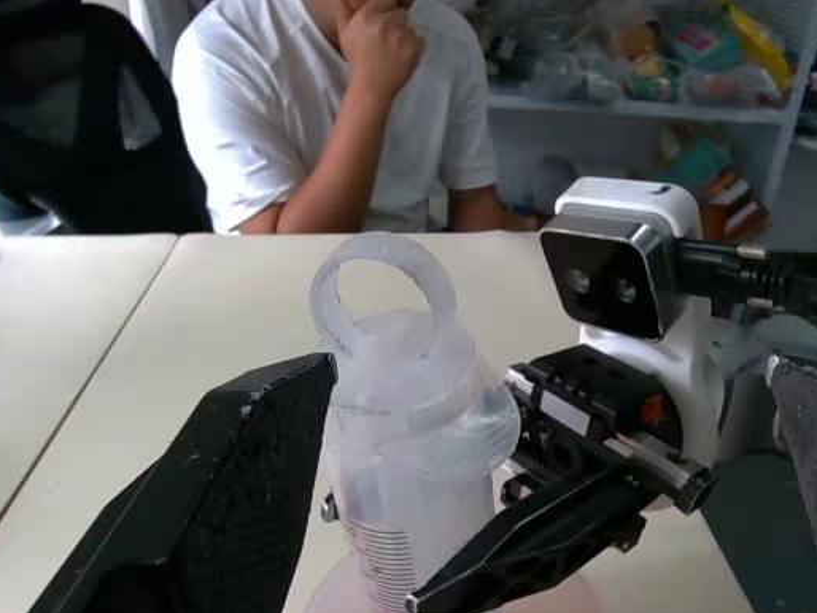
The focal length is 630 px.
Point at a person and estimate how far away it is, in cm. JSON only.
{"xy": [344, 89], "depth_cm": 82.6}
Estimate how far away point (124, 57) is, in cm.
115.8
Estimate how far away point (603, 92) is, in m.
1.425
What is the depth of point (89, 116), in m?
1.121
